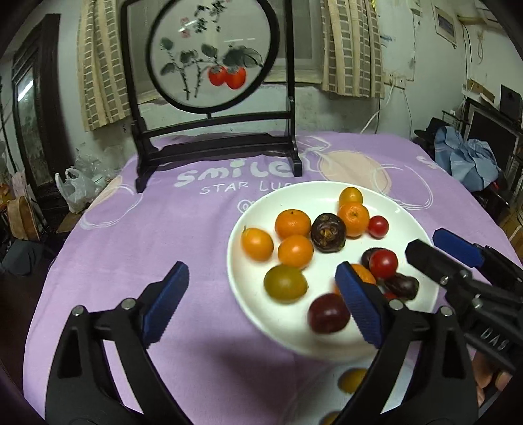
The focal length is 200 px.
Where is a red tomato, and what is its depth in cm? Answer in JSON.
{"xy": [383, 263], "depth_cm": 16.0}
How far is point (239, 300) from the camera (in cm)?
16.1
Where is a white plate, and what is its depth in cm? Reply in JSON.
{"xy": [248, 262], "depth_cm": 21.9}
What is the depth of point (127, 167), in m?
0.456
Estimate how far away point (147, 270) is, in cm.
22.1
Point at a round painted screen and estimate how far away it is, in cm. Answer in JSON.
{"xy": [212, 59], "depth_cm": 29.5}
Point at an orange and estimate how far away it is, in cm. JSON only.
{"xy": [257, 244], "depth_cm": 21.0}
